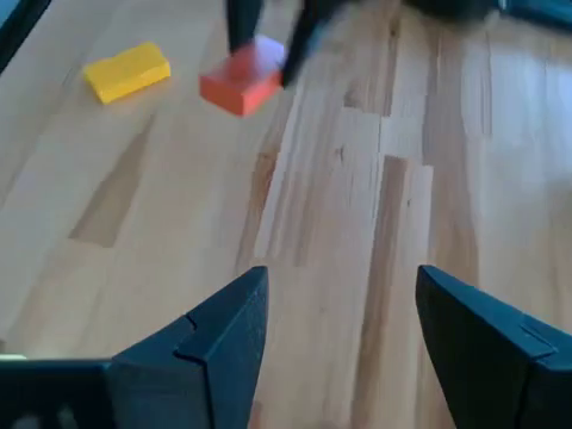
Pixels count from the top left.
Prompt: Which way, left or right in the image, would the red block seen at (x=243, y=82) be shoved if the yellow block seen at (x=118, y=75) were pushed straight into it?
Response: right

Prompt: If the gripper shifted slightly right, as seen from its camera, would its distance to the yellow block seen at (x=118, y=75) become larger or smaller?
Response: larger

